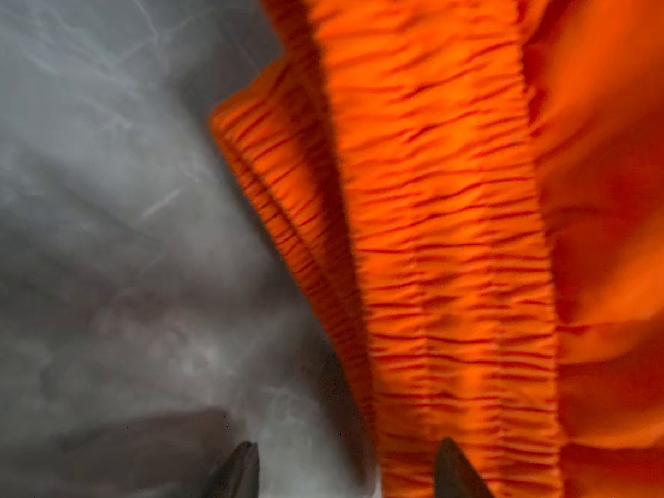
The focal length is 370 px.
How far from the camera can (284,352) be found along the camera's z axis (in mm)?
123

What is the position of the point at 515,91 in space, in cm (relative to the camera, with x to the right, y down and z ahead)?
(3.7, -2.9, 7.1)

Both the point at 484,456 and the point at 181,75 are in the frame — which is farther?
the point at 181,75

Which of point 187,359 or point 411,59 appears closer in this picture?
point 411,59

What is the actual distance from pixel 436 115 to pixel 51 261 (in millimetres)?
84

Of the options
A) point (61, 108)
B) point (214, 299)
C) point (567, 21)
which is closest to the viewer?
point (567, 21)

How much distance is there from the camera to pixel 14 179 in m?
0.08

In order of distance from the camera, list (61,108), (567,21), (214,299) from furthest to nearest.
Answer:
(214,299), (61,108), (567,21)

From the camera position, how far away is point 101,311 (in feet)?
0.27

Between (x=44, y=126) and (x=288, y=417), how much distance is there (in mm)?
97

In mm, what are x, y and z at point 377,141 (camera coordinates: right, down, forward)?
(9, -20, 74)

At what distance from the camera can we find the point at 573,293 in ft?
0.25

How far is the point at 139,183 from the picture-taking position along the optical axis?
0.319 feet

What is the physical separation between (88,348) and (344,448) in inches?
3.68

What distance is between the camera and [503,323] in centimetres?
8.2

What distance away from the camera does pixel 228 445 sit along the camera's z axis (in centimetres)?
10.0

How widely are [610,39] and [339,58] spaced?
0.05m

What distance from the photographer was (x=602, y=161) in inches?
2.88

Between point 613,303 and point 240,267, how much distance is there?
9.8cm

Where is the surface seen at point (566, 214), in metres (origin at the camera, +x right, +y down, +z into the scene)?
(0.051, -0.007, 0.076)

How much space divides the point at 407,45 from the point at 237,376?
0.09 metres

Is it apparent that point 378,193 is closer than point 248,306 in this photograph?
Yes

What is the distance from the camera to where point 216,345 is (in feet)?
0.34
